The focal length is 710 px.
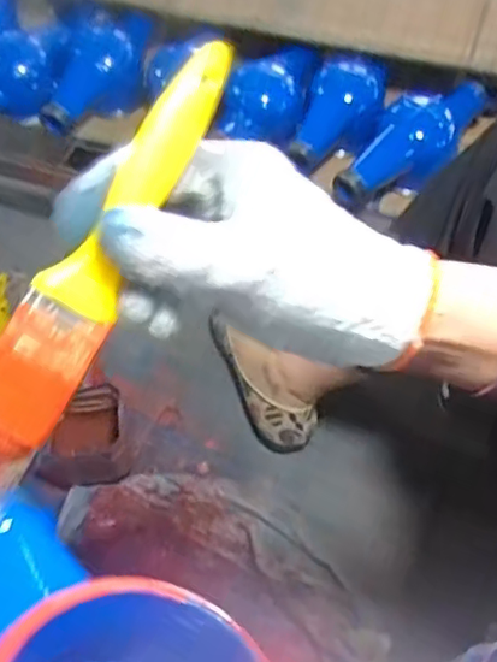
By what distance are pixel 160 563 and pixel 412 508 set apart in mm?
269

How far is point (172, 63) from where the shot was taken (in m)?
0.865

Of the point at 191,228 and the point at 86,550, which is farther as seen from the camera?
the point at 86,550

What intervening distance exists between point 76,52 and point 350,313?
0.697 metres

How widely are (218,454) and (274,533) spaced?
0.113 meters

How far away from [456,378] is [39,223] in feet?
2.524

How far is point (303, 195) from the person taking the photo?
29.6 centimetres

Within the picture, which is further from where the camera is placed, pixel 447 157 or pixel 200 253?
pixel 447 157

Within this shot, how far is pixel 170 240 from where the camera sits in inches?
10.37

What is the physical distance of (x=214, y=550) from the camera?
0.704 meters

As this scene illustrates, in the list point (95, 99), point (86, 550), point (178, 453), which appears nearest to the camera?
point (86, 550)

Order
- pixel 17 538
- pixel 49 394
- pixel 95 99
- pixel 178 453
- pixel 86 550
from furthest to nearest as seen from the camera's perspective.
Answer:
pixel 95 99, pixel 178 453, pixel 86 550, pixel 49 394, pixel 17 538

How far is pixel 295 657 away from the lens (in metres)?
0.640

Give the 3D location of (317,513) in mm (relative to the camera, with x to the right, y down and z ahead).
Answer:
(71, 189, 736)

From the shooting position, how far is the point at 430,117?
0.770 meters

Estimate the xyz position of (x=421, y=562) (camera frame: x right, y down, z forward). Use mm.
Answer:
(174, 233, 715)

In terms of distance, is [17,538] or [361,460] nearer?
[17,538]

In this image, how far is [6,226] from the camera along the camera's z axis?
96.9 centimetres

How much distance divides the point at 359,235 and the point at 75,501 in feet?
1.736

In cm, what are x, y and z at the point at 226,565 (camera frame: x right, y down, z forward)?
(-2.1, 23.0, 69.4)

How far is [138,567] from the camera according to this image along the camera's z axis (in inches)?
27.41

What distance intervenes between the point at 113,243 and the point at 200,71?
7.6 cm

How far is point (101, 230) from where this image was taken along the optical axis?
0.839ft
